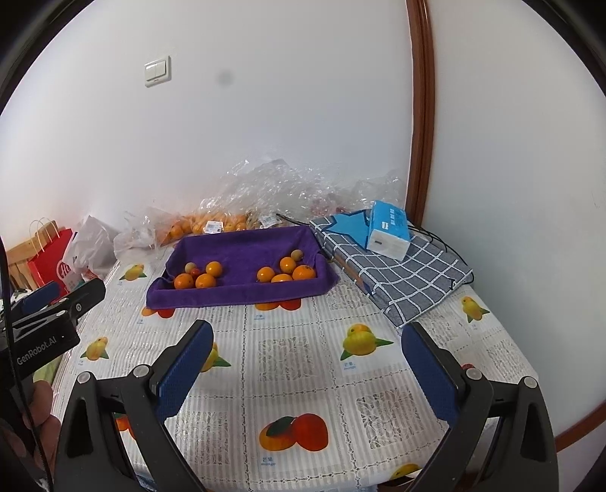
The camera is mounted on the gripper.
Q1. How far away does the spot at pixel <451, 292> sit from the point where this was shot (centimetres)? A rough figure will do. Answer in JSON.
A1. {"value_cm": 39}

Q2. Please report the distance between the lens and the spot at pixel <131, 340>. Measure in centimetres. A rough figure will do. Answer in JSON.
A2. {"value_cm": 32}

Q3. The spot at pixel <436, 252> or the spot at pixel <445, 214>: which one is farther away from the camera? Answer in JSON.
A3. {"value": "spot at pixel <445, 214>"}

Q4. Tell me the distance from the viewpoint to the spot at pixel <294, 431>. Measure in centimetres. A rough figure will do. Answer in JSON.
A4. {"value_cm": 22}

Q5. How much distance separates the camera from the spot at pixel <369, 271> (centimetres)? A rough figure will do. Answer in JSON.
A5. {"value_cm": 41}

